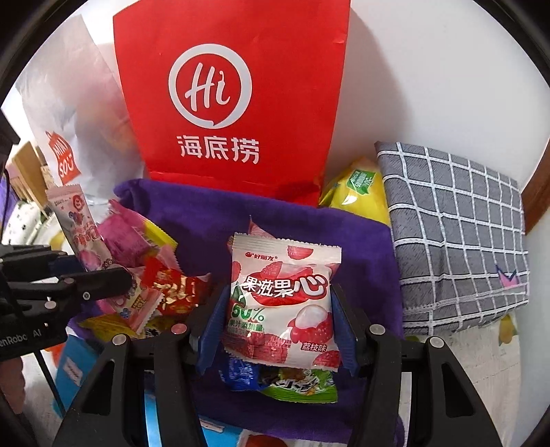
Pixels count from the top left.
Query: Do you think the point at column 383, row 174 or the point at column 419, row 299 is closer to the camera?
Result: the point at column 419, row 299
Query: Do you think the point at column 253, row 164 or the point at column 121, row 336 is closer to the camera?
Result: the point at column 121, row 336
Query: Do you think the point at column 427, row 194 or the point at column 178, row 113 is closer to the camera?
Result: the point at column 178, row 113
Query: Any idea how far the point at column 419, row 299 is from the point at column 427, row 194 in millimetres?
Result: 130 millimeters
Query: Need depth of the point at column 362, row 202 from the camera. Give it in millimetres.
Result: 221 millimeters
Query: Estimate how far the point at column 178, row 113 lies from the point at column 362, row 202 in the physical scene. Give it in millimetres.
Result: 214 millimeters
